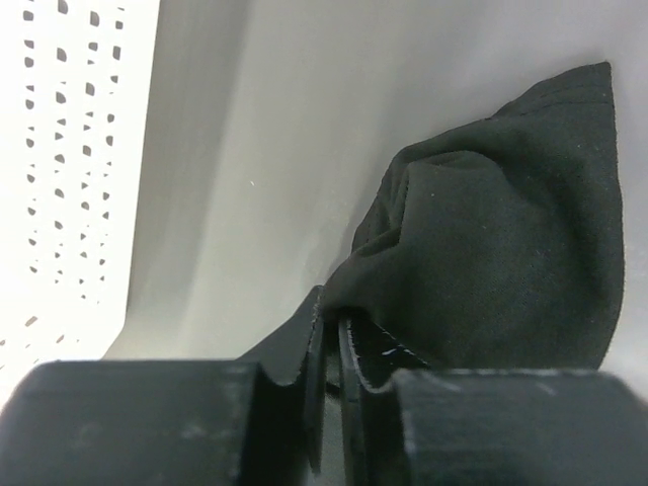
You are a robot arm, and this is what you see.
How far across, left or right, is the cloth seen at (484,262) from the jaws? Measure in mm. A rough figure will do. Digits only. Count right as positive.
51
